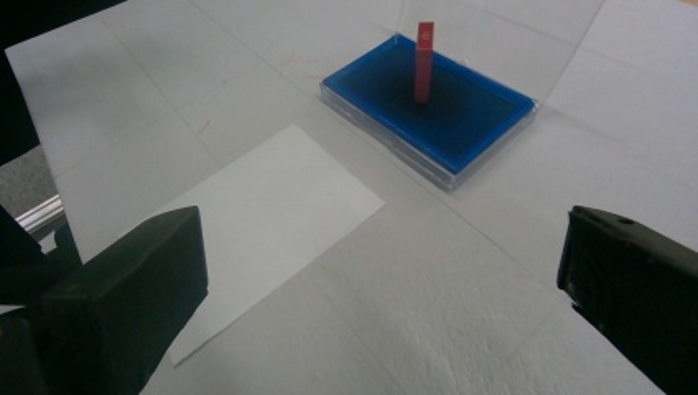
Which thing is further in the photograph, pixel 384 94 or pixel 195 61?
pixel 195 61

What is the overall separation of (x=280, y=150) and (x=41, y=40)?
0.363 metres

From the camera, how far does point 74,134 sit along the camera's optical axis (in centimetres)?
30.8

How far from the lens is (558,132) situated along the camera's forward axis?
24.4 cm

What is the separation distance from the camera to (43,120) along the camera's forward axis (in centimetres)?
32.4

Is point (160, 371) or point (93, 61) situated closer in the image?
point (160, 371)

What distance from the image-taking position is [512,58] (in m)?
0.293

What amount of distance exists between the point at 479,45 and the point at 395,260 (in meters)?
0.215

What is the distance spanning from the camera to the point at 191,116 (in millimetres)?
302

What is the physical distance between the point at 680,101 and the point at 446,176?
180mm

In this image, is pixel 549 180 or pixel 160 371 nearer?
pixel 160 371

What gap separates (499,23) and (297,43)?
0.188 meters

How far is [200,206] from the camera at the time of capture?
24.6 cm

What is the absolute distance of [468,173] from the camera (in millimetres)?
229

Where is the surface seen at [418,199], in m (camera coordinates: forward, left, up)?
(0.226, -0.044, -0.002)

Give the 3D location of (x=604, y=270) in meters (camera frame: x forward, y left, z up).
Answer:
(0.077, -0.056, -0.016)

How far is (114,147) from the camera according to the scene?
11.48 inches

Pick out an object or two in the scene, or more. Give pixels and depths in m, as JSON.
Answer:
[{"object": "small red stamp", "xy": [423, 63], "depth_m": 0.228}]
